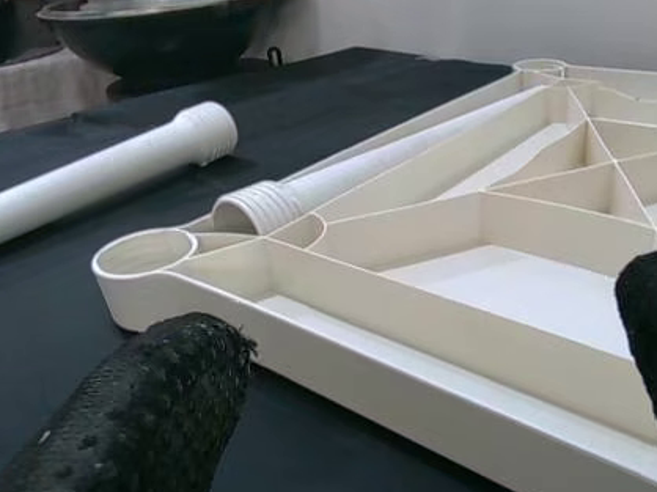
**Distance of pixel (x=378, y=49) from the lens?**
Roughly 941 millimeters.

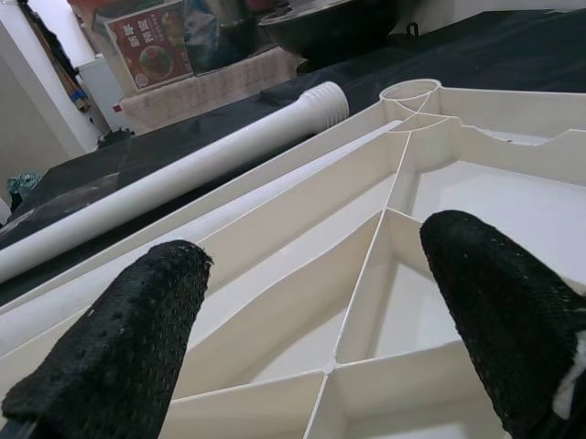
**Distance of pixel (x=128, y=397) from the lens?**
Roughly 63 millimeters.

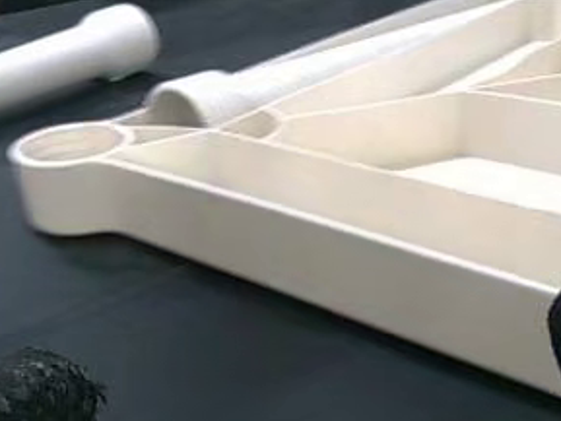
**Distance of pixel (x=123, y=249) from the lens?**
Roughly 345 millimeters.

